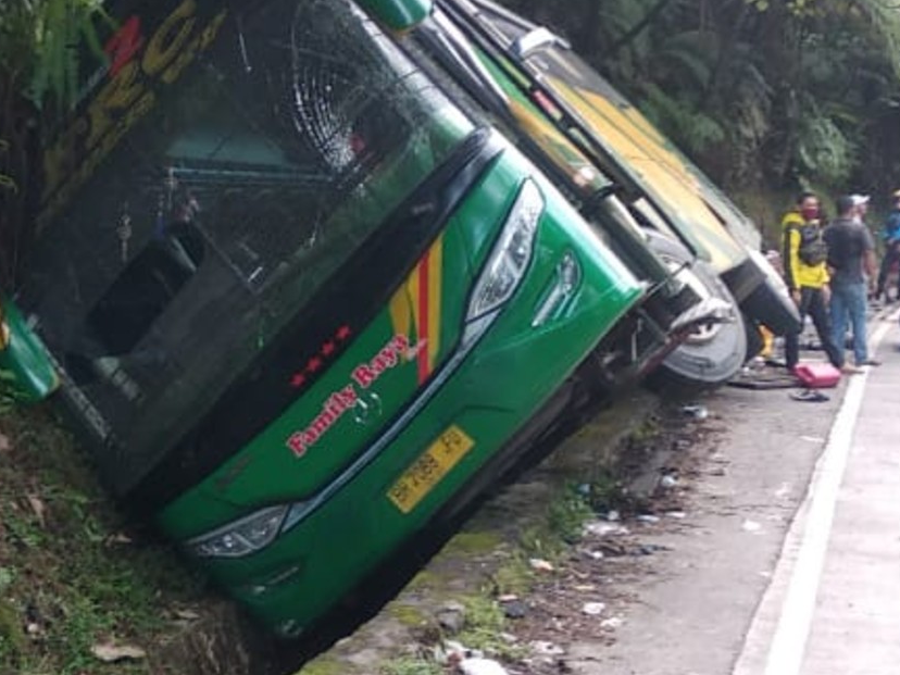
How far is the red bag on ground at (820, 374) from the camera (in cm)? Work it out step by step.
Edge pixels: (793, 374), (841, 374)
Physical size ≈ 36.5 cm
Size in the image = 841 − 793 = 48 px
Focal length ≈ 1430 px
Depth = focal length × physical size ÷ size in the image = 1430 × 36.5 ÷ 48 = 1087.4 cm
